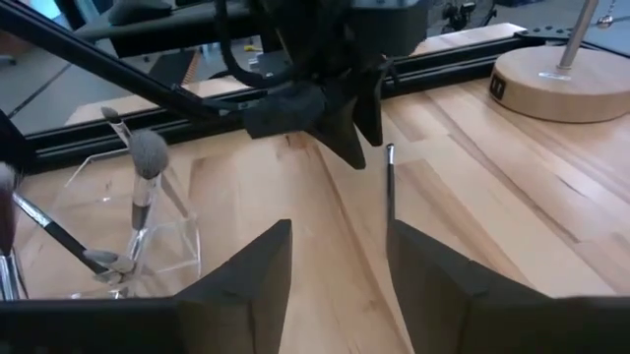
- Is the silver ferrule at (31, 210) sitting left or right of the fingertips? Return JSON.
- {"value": "left"}
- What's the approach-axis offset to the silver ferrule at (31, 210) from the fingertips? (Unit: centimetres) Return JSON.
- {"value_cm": 6.8}
